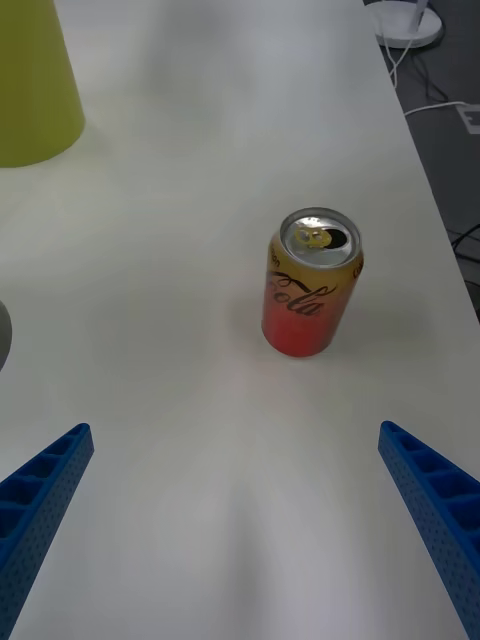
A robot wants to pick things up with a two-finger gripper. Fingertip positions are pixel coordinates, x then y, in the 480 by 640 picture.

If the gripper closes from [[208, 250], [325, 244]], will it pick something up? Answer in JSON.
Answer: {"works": false, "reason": "finger_hits_object"}

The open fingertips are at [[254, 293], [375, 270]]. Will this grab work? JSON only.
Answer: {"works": true}

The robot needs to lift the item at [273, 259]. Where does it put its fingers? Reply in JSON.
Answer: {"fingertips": [[252, 256], [372, 282]]}

